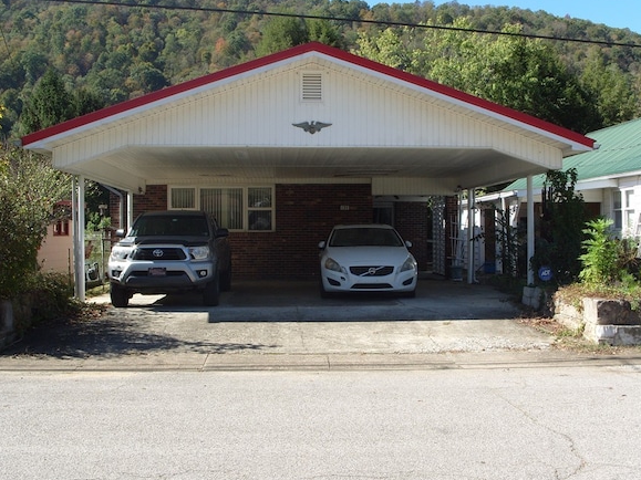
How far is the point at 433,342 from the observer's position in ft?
32.3

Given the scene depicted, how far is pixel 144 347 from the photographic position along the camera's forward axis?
9.31m

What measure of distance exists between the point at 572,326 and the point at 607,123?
93.0 ft

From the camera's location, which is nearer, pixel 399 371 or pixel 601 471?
pixel 601 471

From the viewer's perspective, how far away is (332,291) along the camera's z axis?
1305cm

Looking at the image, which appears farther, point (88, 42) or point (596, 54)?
point (596, 54)

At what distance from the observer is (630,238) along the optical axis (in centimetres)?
1121

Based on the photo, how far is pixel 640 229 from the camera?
16.1 metres

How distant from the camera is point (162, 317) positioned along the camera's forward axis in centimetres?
1127

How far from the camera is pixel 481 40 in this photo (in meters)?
44.0

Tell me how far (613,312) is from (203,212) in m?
7.79

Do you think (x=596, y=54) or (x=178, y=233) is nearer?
(x=178, y=233)

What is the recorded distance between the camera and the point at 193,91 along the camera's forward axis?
432 inches

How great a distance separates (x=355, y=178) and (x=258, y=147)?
7.46 m

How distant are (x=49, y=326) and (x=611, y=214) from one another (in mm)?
14837

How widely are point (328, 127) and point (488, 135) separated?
114 inches

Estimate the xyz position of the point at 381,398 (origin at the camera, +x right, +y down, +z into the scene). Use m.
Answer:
(0.62, 1.62, 6.86)

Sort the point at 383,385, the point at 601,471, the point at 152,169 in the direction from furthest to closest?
the point at 152,169, the point at 383,385, the point at 601,471

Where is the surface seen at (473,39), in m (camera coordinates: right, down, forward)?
(9.96, -13.10, 43.94)

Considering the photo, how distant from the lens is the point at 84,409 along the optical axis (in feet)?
20.9

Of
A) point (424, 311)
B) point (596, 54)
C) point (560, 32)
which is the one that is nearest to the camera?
point (424, 311)

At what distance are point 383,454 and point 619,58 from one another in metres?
56.0

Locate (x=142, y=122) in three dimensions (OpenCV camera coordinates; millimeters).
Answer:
(-3040, -2010, 11442)
